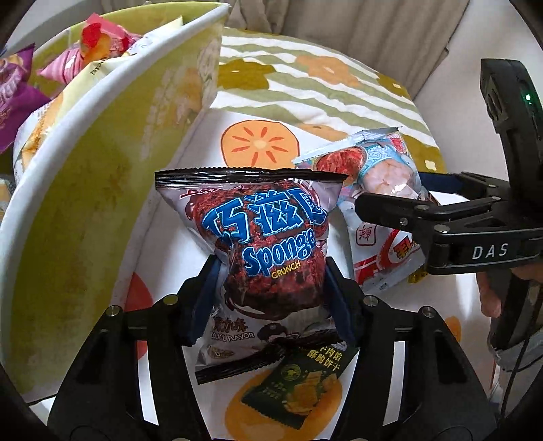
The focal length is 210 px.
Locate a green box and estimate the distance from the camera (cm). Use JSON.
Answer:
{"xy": [102, 163], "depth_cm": 6.4}

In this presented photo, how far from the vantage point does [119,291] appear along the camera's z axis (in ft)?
0.333

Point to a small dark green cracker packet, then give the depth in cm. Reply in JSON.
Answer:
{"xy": [302, 387], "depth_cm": 10.5}

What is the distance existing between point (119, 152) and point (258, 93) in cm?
53.3

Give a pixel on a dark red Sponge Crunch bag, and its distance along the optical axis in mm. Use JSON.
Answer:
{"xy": [268, 237], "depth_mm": 86}

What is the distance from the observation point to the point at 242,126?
0.677 feet

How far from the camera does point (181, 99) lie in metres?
0.124

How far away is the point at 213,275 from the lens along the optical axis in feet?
0.307

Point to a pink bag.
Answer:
[98, 37]

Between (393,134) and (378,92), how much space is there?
30.51 inches

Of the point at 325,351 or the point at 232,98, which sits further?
the point at 232,98

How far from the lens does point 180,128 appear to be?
5.79 inches

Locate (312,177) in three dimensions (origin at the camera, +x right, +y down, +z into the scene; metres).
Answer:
(0.021, -0.017, 0.109)

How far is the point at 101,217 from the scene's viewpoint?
73 millimetres

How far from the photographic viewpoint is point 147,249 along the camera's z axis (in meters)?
0.133

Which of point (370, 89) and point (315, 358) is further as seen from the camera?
point (370, 89)

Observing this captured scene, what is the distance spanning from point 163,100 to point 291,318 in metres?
0.135

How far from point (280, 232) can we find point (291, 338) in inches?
2.20

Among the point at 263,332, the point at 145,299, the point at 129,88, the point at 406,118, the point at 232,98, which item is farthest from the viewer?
the point at 406,118

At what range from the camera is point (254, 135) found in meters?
0.203

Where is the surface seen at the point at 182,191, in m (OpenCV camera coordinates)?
(-0.045, -0.009, 0.098)
